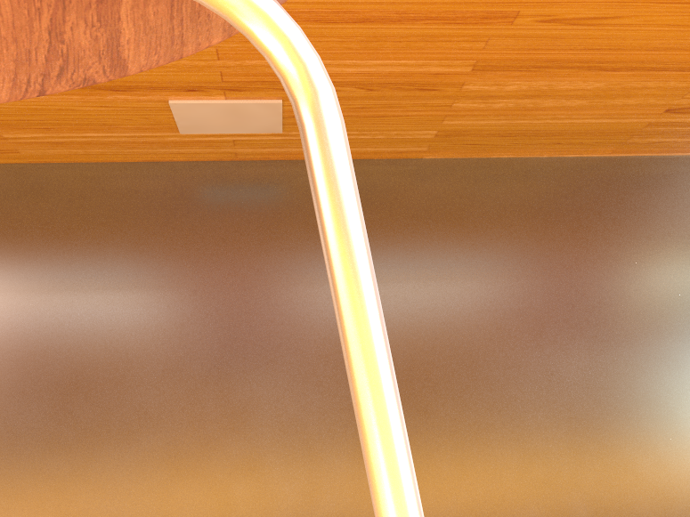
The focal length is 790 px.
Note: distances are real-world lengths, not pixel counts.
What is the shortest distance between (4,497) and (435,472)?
499 millimetres

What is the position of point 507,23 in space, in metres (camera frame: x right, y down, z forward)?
(0.14, -0.20, 0.67)

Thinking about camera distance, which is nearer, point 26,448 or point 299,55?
point 299,55

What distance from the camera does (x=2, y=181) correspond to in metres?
0.98

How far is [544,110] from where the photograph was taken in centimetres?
88

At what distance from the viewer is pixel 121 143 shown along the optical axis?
0.93 metres

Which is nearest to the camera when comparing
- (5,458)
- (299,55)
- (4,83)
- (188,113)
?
(299,55)

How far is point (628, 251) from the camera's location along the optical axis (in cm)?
103

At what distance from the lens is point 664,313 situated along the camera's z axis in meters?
1.02

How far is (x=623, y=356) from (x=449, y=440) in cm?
25

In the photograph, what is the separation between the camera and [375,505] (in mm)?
198

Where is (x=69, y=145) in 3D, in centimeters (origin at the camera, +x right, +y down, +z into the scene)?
(-32, -13, 93)

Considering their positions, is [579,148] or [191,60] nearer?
[191,60]

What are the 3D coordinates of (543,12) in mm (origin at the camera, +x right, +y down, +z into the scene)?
(166, -206, 649)

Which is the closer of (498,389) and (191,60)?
(191,60)

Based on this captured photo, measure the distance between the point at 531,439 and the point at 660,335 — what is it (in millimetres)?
218

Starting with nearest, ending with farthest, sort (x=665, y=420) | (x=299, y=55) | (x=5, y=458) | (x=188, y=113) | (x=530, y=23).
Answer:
1. (x=299, y=55)
2. (x=530, y=23)
3. (x=188, y=113)
4. (x=5, y=458)
5. (x=665, y=420)

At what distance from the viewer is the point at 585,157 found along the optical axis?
41.3 inches

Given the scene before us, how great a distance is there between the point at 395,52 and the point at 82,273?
0.49 m

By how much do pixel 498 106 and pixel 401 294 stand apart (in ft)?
0.89

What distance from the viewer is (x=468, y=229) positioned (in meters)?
1.02

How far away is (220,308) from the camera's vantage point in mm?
976

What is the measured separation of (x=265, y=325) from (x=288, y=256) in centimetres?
9
